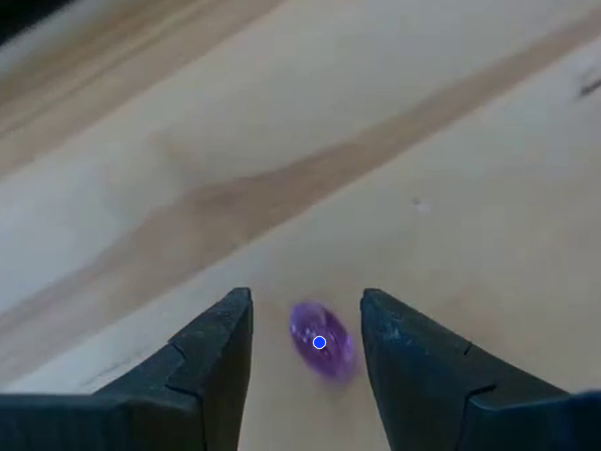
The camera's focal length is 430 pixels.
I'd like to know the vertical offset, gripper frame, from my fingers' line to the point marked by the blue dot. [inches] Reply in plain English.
That's 0.6 inches down, gripper frame.
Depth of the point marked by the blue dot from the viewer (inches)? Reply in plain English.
That's 4.9 inches.
